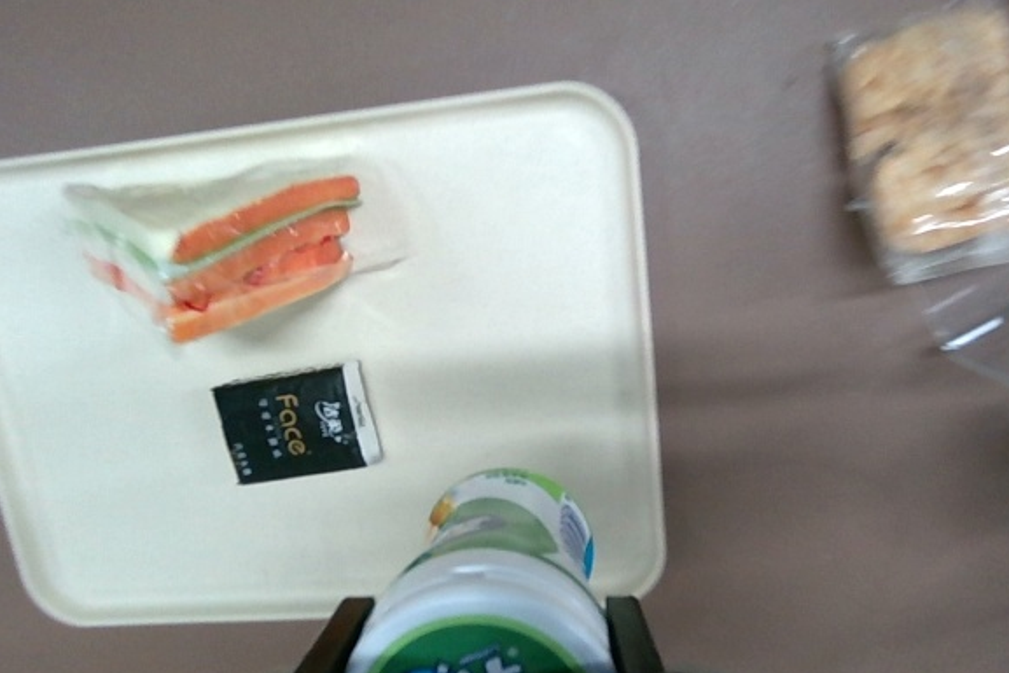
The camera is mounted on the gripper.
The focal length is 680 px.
A hand reaching in from which edge of the photo is less likely to knock the small black packet seen at 303,423, left or right? -> right
Starting from the middle of the photo, should the arm slide right or left to avoid the small black packet seen at 303,423? -> right
